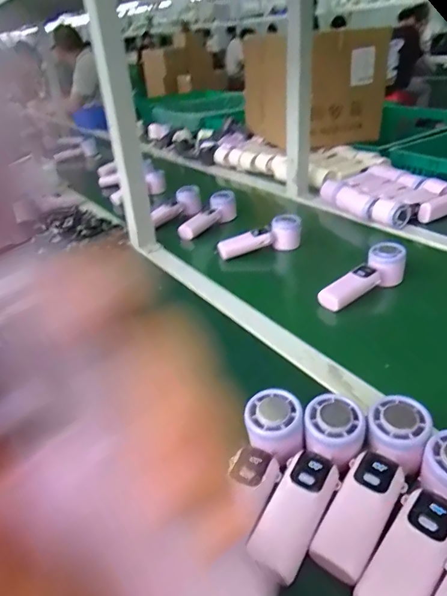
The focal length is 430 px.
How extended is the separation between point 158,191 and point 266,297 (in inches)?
18.19

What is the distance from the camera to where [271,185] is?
4.216ft

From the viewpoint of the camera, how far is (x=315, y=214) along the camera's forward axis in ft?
3.500

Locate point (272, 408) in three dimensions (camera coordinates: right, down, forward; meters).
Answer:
(0.049, 0.110, 0.426)

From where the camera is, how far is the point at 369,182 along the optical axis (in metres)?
1.040

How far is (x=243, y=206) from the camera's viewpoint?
1365 mm

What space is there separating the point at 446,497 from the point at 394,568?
0.075 metres

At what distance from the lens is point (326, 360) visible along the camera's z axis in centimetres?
56.3

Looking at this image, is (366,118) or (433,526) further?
(366,118)

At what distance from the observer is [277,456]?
0.402 metres

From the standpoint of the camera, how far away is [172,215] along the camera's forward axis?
1.046 meters

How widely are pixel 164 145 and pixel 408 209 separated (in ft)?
3.670

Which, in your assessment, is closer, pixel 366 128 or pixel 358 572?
pixel 358 572

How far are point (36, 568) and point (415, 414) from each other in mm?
374

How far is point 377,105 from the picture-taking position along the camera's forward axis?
1299mm

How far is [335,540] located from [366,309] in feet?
1.629

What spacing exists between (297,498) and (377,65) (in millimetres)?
1253

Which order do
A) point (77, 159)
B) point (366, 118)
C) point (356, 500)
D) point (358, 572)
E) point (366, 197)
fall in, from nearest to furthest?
1. point (358, 572)
2. point (356, 500)
3. point (366, 197)
4. point (366, 118)
5. point (77, 159)

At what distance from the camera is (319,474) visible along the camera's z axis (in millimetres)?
377

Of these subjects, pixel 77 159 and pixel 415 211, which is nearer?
pixel 415 211

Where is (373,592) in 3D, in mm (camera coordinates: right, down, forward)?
(109, 214, 311)

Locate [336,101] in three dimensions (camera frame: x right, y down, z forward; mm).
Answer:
(321, -561, 1221)

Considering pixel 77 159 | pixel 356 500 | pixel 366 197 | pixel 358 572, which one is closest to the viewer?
pixel 358 572
